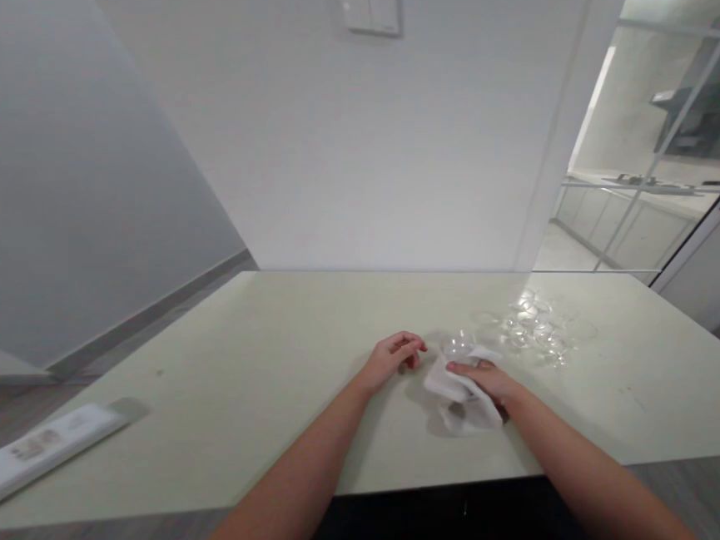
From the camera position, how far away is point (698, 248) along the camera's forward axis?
2.128ft

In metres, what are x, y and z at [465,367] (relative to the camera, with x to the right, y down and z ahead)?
(0.156, 0.201, 0.378)

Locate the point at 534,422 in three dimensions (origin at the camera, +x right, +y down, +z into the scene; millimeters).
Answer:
(239, 296, 316)

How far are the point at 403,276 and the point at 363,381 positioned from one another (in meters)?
0.438

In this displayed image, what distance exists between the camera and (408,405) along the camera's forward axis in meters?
0.425

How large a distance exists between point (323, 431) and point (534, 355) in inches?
15.30

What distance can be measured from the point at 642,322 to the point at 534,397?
449 mm

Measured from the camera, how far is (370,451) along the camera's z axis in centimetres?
40.6

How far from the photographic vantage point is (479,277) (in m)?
0.704

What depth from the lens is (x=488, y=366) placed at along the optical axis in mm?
380

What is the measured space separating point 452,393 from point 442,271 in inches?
19.41

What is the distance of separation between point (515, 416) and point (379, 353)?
24.6cm

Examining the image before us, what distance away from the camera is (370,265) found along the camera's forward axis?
2.770 ft

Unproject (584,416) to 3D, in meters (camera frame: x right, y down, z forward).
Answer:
(0.344, 0.318, 0.323)

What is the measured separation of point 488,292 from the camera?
0.631 metres

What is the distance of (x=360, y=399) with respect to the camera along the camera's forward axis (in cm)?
41.2

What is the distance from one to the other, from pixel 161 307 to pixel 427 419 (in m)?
2.431

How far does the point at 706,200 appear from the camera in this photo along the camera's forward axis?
99.4 centimetres
